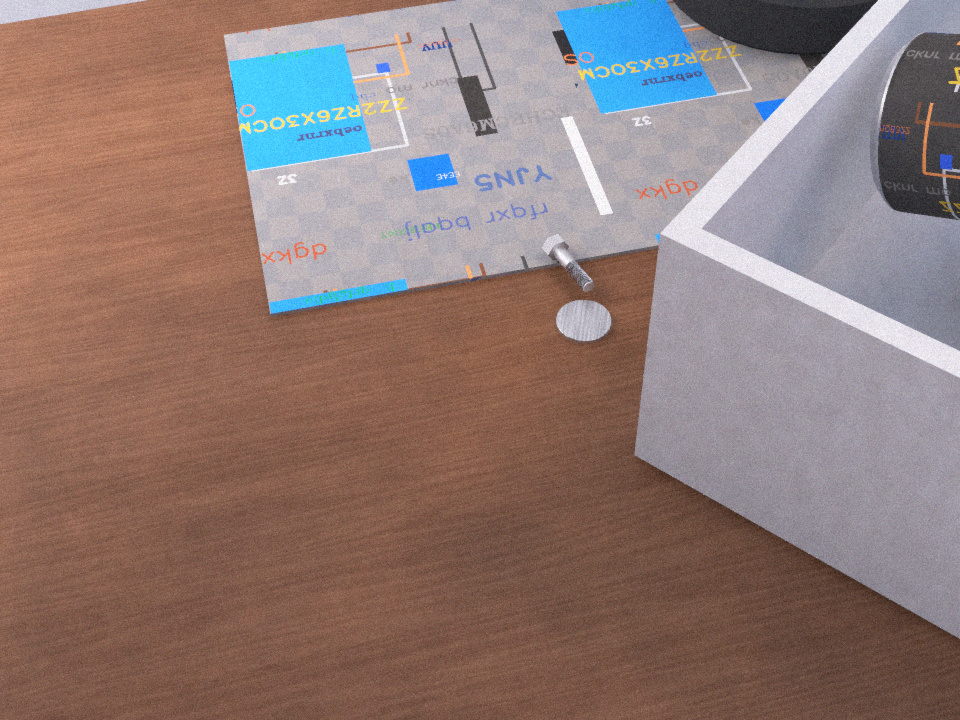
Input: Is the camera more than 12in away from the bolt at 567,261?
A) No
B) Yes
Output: B)
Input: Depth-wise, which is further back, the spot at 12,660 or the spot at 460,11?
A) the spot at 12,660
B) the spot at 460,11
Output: B)
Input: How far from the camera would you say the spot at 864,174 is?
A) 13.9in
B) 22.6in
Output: B)
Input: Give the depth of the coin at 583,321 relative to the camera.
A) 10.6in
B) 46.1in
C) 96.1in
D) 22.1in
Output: D)
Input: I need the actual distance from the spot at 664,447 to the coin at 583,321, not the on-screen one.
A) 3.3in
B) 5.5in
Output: A)
